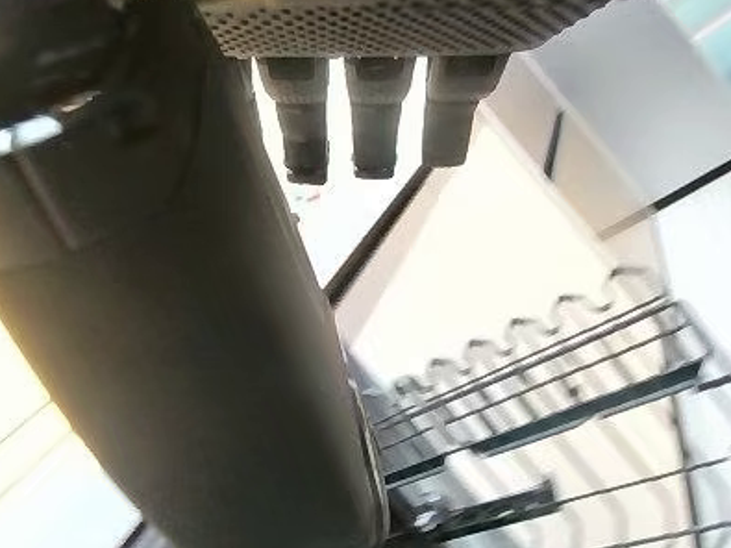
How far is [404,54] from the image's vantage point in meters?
0.094

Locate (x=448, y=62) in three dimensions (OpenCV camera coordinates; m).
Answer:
(0.017, -0.045, 0.119)

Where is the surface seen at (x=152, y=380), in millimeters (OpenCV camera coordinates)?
(-25, 13, 64)

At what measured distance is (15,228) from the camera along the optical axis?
0.172 feet

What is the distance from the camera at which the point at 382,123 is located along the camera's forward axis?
0.511 ft

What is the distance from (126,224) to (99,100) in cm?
1.2

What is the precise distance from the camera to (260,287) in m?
0.066

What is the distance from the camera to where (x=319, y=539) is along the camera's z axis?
0.088 meters

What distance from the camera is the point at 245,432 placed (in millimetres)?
72

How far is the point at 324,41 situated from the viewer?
0.089m

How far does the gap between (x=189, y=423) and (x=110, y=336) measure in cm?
1.6

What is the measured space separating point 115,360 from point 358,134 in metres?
0.115

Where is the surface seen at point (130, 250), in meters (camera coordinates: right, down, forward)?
(-0.024, -0.002, 0.056)

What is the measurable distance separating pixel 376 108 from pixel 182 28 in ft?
0.337

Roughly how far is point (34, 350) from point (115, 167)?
0.028 metres

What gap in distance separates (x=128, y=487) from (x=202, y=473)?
11 millimetres

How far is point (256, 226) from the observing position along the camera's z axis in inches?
2.51

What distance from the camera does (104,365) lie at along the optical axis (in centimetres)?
6.3
